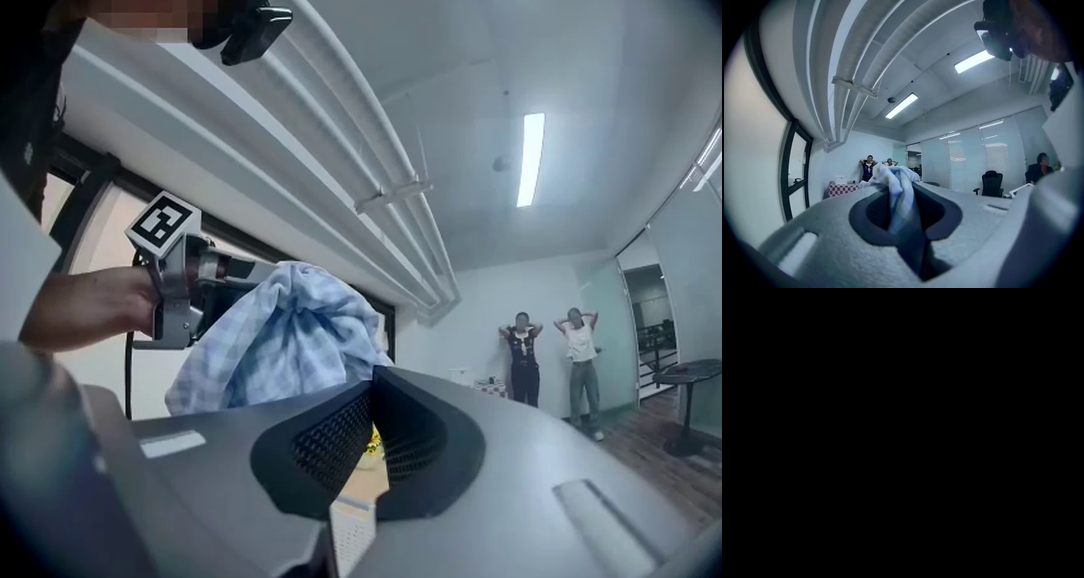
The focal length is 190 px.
How far is the spot at pixel x=478, y=119 from me, looking through this camera? Round it.
Answer: about 1.2 meters
Give an estimate of the distance between the spot at pixel x=313, y=290 and the spot at pixel x=233, y=269. Round it.
Answer: about 0.1 meters
Is the spot at pixel x=313, y=290 nearer the camera than the spot at pixel x=520, y=332 is? Write 1 for yes and 0 for no.
Answer: 1
Give the depth of the spot at pixel x=273, y=141 relative to the camera. Round it.
Answer: about 0.7 meters
Compared with the spot at pixel x=475, y=328, is the spot at pixel x=233, y=269 farther from the camera? Write 1 for yes and 0 for no.
Answer: 0
How far off is the spot at pixel x=387, y=326 from whoever took this picture? Round it.
Answer: about 2.1 meters
